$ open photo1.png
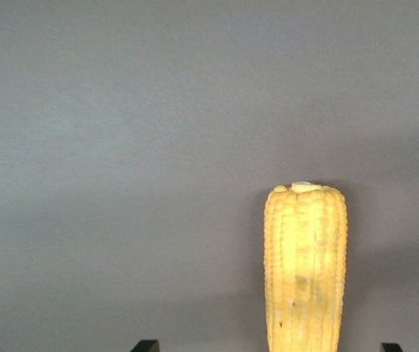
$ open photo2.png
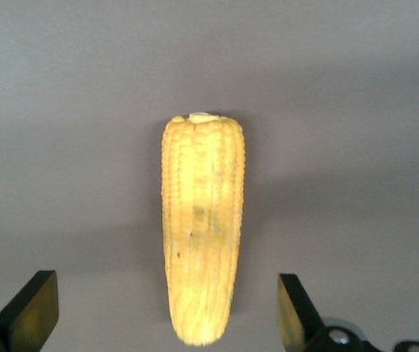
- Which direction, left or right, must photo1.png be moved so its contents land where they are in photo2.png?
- left
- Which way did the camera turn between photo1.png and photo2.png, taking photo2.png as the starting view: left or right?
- left
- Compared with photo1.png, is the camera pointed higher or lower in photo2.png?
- lower
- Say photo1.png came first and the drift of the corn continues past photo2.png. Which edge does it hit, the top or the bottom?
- the top
